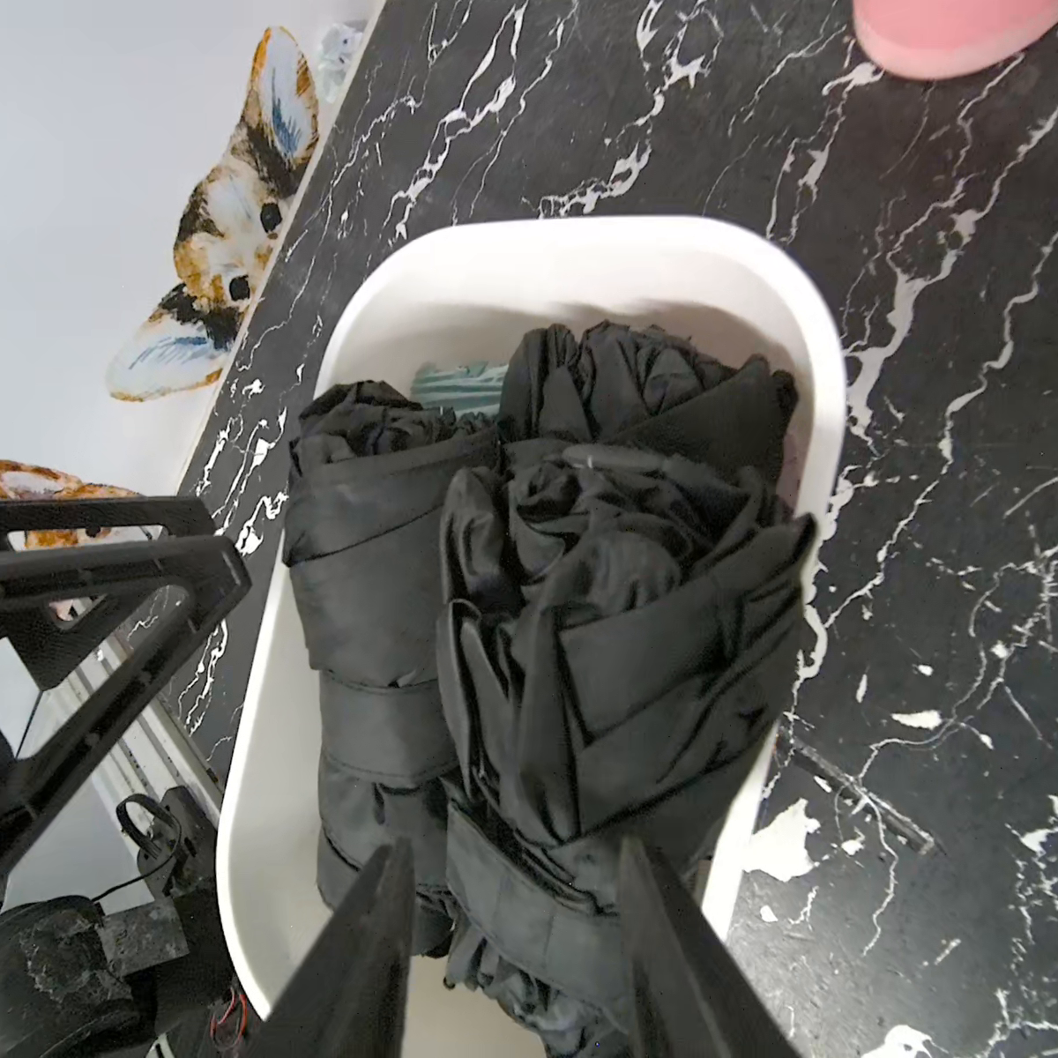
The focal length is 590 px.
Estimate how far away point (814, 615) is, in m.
0.246
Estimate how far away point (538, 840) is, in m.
0.127
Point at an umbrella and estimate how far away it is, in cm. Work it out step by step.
Position in the image: (622, 563)
Edges: (451, 734), (747, 770)
Size in the image = √((747 - 451)² + (770 - 734)²) = 298 px
Physical size ≈ 6.5 cm
Depth = focal length × physical size / size in the image = 590 × 6.5 / 298 = 12.9 cm
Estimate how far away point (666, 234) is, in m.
0.153
